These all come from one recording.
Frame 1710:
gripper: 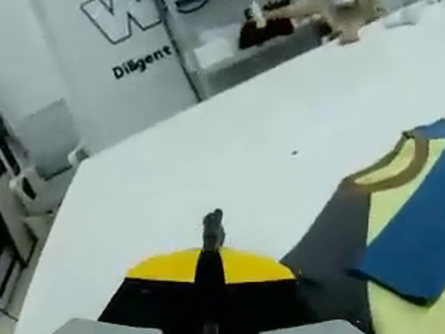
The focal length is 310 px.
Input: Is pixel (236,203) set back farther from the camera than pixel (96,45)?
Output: No
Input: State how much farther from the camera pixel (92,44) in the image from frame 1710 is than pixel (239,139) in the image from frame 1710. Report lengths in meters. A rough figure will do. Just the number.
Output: 1.6
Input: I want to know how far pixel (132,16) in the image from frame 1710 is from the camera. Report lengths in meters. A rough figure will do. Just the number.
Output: 2.3
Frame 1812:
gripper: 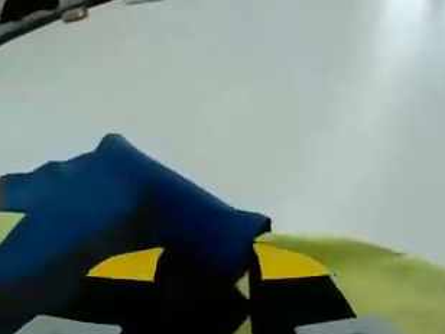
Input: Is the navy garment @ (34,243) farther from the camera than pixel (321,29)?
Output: No
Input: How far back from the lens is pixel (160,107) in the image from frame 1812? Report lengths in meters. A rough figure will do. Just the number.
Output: 0.3
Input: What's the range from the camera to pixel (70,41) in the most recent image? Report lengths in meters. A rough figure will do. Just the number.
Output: 0.5
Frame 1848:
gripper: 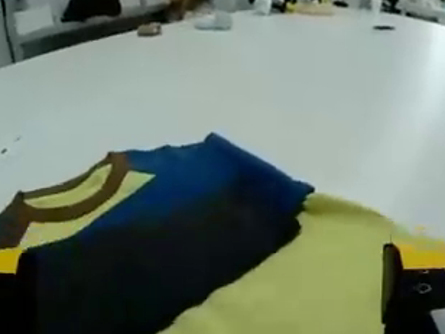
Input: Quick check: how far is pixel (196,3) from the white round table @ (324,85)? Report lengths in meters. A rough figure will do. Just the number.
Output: 1.7
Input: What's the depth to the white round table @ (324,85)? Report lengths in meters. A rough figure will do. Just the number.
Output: 0.5
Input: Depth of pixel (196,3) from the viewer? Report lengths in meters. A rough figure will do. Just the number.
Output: 1.9
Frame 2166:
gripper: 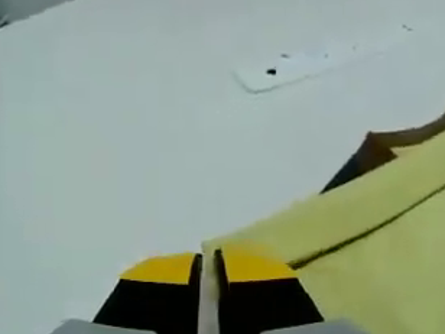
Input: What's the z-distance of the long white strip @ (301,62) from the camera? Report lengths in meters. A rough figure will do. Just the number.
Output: 0.3
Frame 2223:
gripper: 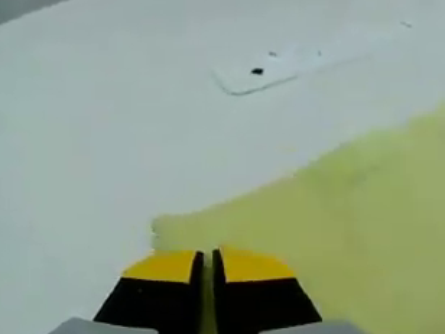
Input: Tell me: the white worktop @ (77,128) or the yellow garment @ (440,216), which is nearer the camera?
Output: yellow garment
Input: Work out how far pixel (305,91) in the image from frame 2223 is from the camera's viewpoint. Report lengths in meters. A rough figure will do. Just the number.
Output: 0.2
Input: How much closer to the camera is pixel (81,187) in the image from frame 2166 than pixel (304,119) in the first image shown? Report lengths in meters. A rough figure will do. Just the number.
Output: 0.4
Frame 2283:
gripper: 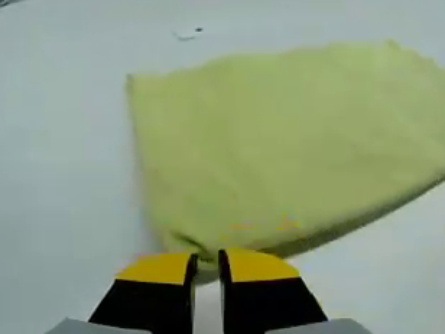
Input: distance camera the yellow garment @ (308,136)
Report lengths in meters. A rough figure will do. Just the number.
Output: 0.2
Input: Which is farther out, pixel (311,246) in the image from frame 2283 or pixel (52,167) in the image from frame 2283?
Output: pixel (52,167) in the image from frame 2283
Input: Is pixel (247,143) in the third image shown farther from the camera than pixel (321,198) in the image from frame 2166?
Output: Yes
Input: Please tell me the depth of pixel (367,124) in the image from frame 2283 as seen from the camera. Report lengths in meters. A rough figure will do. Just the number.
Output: 0.2
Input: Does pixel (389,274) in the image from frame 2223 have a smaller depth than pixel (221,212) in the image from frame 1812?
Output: Yes
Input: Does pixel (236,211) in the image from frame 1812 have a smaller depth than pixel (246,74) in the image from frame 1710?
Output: Yes
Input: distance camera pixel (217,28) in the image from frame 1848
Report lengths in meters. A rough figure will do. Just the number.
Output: 0.9
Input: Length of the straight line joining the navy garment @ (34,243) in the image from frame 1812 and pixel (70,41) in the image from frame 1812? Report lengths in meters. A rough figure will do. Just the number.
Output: 0.5
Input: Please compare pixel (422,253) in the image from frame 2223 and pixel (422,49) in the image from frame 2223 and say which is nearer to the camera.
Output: pixel (422,253) in the image from frame 2223
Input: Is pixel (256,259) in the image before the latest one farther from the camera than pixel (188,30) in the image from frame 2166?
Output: No
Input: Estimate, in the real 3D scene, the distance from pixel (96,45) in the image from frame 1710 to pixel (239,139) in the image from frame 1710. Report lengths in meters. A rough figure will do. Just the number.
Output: 2.2
